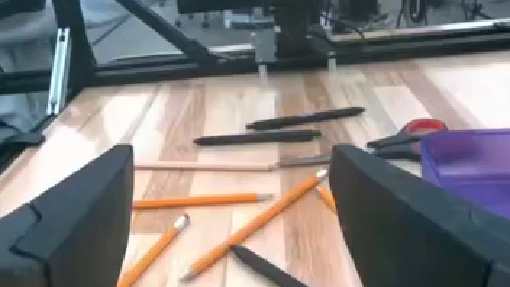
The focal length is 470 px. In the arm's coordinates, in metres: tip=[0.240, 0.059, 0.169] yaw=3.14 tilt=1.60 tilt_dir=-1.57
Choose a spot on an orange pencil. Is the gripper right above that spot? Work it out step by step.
Orange pencil: at (300, 189)
Going straight down, the gripper lands: below the image
Error right in the image ≈ 0.070 m
Error up in the image ≈ 0.275 m
Image right, in the arm's axes = (cos(yaw), sin(yaw)) = (cos(3.14), sin(3.14)) = (-1.000, 0.002)
Image up, in the arm's axes = (-sin(yaw), cos(yaw)) = (-0.002, -1.000)
Move = error right × image right + error up × image up = 0.070 × (-1.000, 0.002) + 0.275 × (-0.002, -1.000) = (-0.071, -0.275) m
Target = tip + move = (0.240, 0.059) + (-0.071, -0.275) = (0.169, -0.216) m
Length of the move = √((-0.071)² + (-0.275)²) = 0.284 m
Lined up (within 0.02 m)? 0.284 ≥ 0.02, so no
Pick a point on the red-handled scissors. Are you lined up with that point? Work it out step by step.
Red-handled scissors: at (394, 148)
Going straight down, the gripper lands: below the image
Error right in the image ≈ 0.174 m
Error up in the image ≈ 0.324 m
Image right, in the arm's axes = (cos(yaw), sin(yaw)) = (cos(3.14), sin(3.14)) = (-1.000, 0.002)
Image up, in the arm's axes = (-sin(yaw), cos(yaw)) = (-0.002, -1.000)
Move = error right × image right + error up × image up = 0.174 × (-1.000, 0.002) + 0.324 × (-0.002, -1.000) = (-0.175, -0.324) m
Target = tip + move = (0.240, 0.059) + (-0.175, -0.324) = (0.065, -0.265) m
Length of the move = √((-0.175)² + (-0.324)²) = 0.368 m
Lined up (within 0.02 m)? 0.368 ≥ 0.02, so no
